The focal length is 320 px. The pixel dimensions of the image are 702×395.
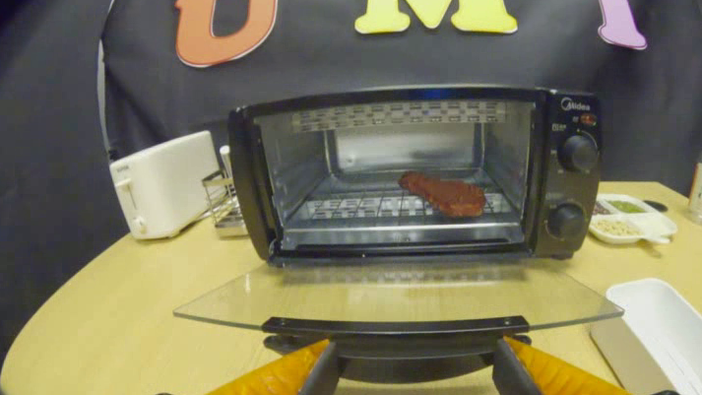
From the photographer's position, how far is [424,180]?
0.36 metres

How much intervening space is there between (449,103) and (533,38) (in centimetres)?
52.3

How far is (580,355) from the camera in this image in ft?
0.54

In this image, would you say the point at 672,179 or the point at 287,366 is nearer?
the point at 287,366

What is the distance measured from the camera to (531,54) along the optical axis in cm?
54.6

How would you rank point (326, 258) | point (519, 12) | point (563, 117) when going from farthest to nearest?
point (519, 12)
point (326, 258)
point (563, 117)

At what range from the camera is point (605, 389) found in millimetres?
61

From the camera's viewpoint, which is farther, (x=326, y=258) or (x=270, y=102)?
(x=326, y=258)

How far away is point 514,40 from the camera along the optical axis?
1.790 feet

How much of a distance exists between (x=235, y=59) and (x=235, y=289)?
59.6 centimetres

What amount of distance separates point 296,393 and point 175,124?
79.3cm

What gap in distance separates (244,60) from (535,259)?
717mm

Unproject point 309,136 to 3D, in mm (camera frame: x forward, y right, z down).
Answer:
(416, -57, -93)

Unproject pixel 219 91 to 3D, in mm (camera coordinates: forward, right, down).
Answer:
(659, -322, -286)

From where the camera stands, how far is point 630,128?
538 mm

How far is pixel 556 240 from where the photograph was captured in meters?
0.25

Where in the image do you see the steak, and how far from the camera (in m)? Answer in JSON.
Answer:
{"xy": [442, 195], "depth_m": 0.327}

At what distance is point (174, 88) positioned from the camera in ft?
2.18
